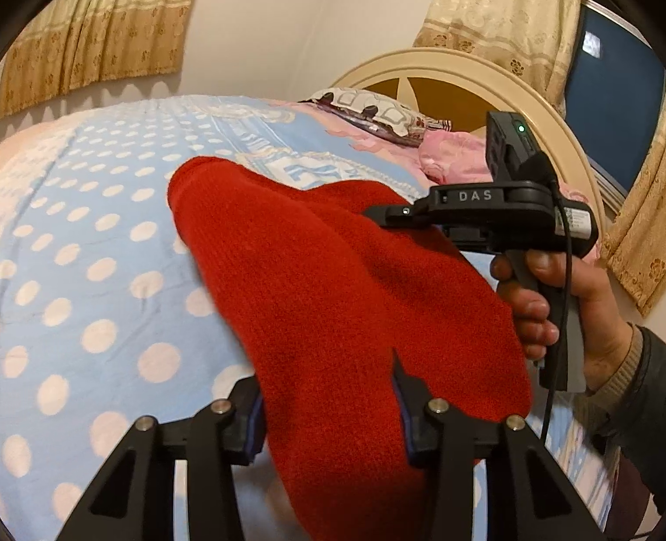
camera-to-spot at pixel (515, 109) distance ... 73.8 cm
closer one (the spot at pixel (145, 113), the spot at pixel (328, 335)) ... the spot at pixel (328, 335)
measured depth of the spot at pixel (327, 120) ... 87.5 cm
